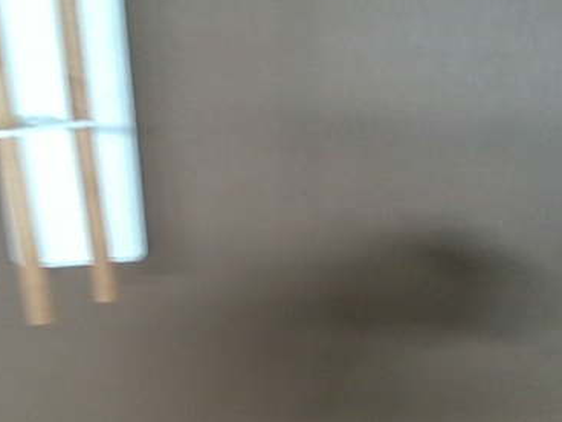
Question: Compute the depth of pixel (x=35, y=315) in camera coordinates.
[A] 19.0 centimetres [B] 36.2 centimetres
Answer: B

Question: Next, the distance between pixel (x=12, y=389) and pixel (x=170, y=2).
[A] 16.3 centimetres [B] 35.2 centimetres [C] 7.5 centimetres [D] 3.5 centimetres
Answer: B

Question: depth from camera for pixel (x=327, y=188)
[A] 52.0 centimetres [B] 77.8 centimetres
Answer: A

Question: I want to know how far pixel (x=144, y=286) is from the camera.
[A] 50.5 centimetres [B] 34.5 centimetres
Answer: A

Question: Is pixel (x=258, y=405) more in the foreground than pixel (x=170, y=2)?
[A] No [B] Yes
Answer: A

Question: What's the camera depth reading for pixel (x=171, y=236)?
[A] 10.8 centimetres [B] 30.0 centimetres [C] 50.0 centimetres [D] 18.0 centimetres
Answer: C

Question: Distance of pixel (x=12, y=389) from the lens?
[A] 77.2 centimetres [B] 49.9 centimetres
Answer: B

Question: Tell me the distance between pixel (x=258, y=405) and pixel (x=327, y=188).
[A] 21.7 centimetres [B] 14.4 centimetres [C] 32.7 centimetres [D] 49.3 centimetres
Answer: A

